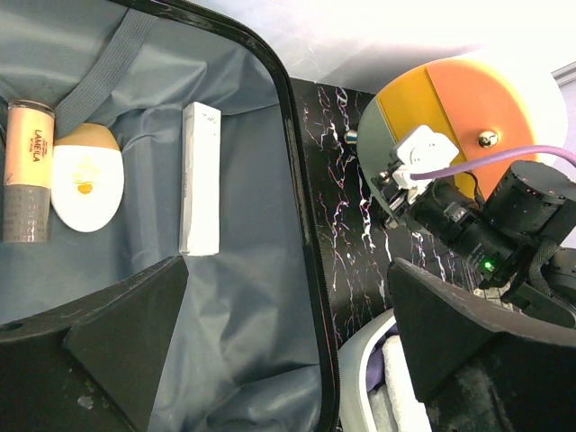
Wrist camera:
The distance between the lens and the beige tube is 28.0 centimeters.
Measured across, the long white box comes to 3.9 centimeters.
